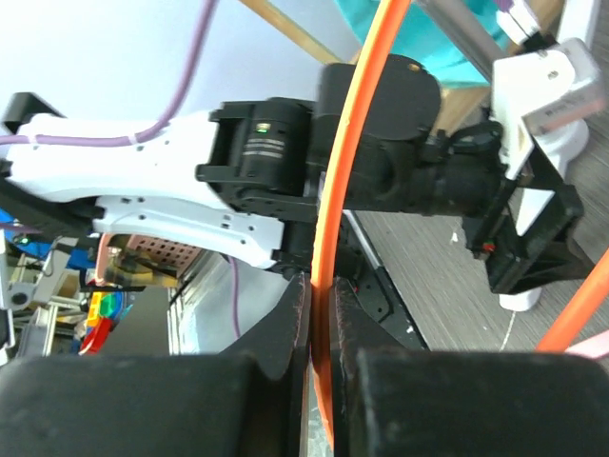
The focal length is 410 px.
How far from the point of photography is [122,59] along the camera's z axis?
63.3cm

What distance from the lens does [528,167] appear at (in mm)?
256

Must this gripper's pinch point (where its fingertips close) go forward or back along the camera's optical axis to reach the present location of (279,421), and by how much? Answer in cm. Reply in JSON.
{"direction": "back", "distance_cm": 9.7}

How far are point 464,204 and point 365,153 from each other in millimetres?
95

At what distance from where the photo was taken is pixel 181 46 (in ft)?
2.103

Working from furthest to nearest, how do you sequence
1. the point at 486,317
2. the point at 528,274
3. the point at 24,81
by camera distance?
the point at 24,81 → the point at 486,317 → the point at 528,274

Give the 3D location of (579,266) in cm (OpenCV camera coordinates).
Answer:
(20.2, 2.8, 28.9)

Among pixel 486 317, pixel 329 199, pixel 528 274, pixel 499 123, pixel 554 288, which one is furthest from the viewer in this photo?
pixel 486 317

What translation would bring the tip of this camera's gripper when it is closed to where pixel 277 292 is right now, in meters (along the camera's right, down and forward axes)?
(-0.052, 0.093, 0.576)

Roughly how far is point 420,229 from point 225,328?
46.6 cm

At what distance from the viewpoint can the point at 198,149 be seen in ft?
0.999

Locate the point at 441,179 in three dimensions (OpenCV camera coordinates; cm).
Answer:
(9.4, -3.3, 27.6)

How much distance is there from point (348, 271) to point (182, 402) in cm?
54.1

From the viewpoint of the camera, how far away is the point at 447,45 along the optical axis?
0.460 m

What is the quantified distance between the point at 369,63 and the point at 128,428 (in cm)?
10.5

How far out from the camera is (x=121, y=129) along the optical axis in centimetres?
32.4

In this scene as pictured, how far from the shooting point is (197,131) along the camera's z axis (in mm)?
307

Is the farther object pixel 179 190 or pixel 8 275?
pixel 8 275

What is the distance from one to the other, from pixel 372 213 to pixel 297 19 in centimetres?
33.4

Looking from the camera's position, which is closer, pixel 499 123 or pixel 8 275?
pixel 499 123

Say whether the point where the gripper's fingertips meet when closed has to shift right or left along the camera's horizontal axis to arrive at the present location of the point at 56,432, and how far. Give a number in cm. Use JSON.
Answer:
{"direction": "left", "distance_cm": 2.4}

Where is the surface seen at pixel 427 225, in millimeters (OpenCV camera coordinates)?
(159, -4, 519)

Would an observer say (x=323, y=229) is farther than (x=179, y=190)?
No

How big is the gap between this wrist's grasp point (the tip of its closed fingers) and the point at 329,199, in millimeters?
40

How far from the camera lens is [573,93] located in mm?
211

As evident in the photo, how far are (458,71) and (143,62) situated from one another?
1.524ft

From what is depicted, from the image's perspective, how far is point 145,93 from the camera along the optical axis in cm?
67.5
